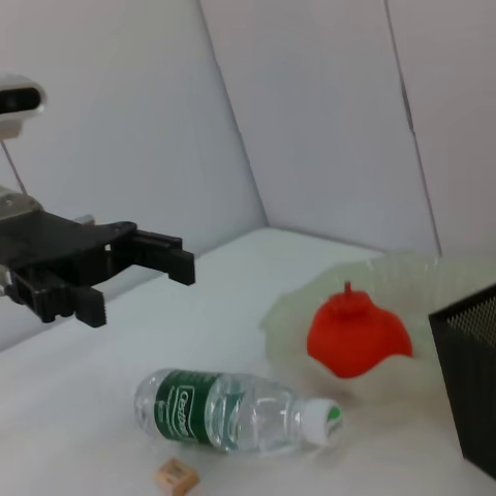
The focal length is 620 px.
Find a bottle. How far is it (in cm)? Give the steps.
Location: (229, 412)
Edges: (234, 451), (242, 374)
Span in pixels = √((242 - 234)² + (451 - 374)²) = 77 px
Physical span ≈ 5.7 cm
Distance from the camera = focal length · physical span / span in pixels = 620 · 5.7 / 77 = 45.9 cm
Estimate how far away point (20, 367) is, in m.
0.81
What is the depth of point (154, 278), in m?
0.98
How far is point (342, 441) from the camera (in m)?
0.48
